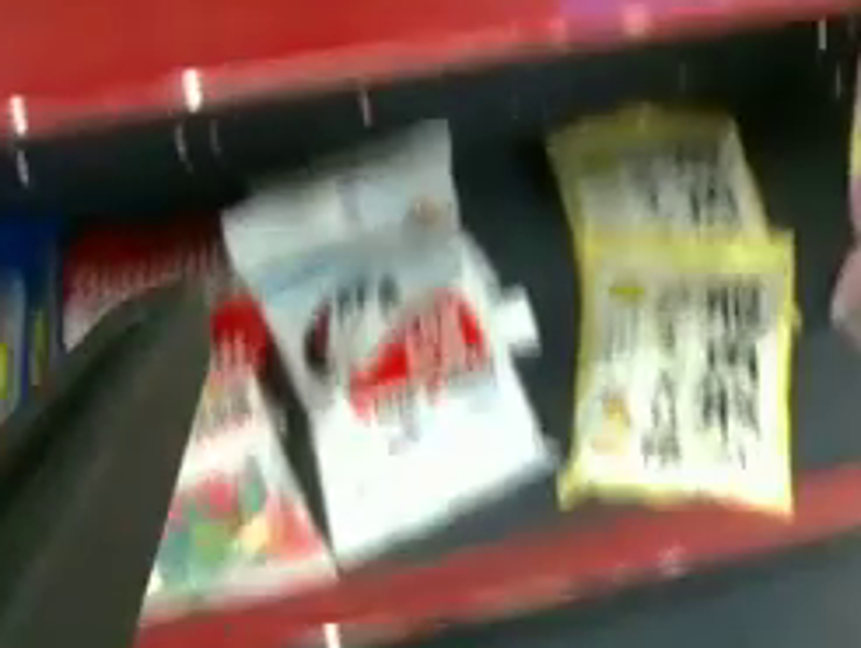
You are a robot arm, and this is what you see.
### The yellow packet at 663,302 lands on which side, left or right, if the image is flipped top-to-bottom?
right

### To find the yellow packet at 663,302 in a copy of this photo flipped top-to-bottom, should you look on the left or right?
right

